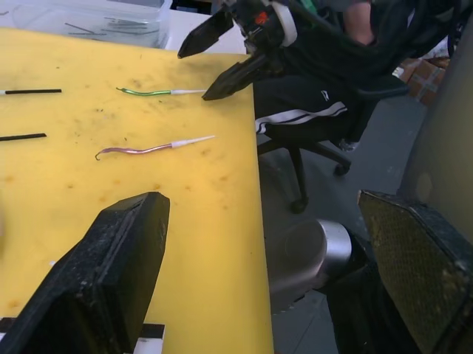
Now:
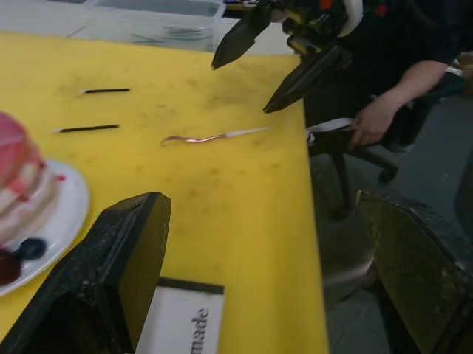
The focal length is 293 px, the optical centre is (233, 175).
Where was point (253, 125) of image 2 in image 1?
[201, 133]
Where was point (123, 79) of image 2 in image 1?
[54, 78]
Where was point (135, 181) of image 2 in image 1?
[64, 202]
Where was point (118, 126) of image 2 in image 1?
[45, 135]
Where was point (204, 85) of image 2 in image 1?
[148, 86]
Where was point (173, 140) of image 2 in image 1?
[111, 152]
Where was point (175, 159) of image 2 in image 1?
[113, 174]
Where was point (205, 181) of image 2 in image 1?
hidden
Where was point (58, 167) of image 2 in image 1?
out of view
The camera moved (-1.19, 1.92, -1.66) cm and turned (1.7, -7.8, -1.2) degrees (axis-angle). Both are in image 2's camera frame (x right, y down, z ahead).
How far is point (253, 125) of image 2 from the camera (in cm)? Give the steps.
In image 1: (201, 133)
Lens distortion: small
Corrected for the turn = (201, 133) rotated by (-1.7, 7.8, 1.2) degrees = (242, 142)
Parallax in y = 142 − 125 = 17 px
Pixels from centre = 142 − 175 = -33 px
Depth = (focal length × move down − pixels from centre × move ahead) ÷ parallax = (293 × 1.92 − (-33) × (-1.66)) ÷ 17 = (562.56 − 54.78) ÷ 17 = 507.78 ÷ 17 = 29.9 cm
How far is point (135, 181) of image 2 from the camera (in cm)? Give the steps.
In image 1: (64, 202)
Lens distortion: small
Corrected for the turn = (64, 202) rotated by (-1.7, 7.8, 1.2) degrees = (113, 206)
Parallax in y = 206 − 181 = 25 px
Pixels from centre = 206 − 175 = 31 px
Depth = (focal length × move down − pixels from centre × move ahead) ÷ parallax = (293 × 1.92 − 31 × (-1.66)) ÷ 25 = (562.56 − (-51.46)) ÷ 25 = 614.02 ÷ 25 = 24.6 cm
